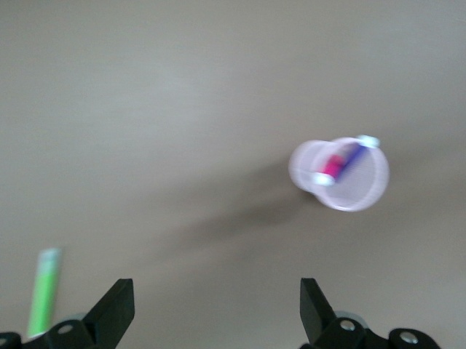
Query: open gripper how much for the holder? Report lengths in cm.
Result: 8.9
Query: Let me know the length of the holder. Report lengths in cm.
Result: 15.9
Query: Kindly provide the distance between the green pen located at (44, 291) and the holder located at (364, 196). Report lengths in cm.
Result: 47.1
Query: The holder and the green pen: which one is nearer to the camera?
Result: holder
